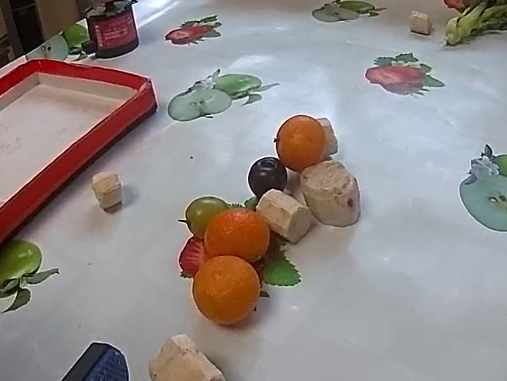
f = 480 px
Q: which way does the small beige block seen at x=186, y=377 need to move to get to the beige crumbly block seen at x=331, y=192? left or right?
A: Right.
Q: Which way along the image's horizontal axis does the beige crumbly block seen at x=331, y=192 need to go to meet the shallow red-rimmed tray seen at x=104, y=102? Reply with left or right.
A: Left.
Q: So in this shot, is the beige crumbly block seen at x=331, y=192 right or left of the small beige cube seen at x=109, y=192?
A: Right.
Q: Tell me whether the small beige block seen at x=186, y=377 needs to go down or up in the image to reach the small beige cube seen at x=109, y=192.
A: Up.
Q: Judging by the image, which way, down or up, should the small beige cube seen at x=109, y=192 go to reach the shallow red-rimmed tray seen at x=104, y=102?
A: Up.
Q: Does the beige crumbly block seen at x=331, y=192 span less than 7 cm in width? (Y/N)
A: Y.
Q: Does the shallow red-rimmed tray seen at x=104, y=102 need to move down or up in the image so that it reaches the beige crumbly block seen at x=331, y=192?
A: Down.
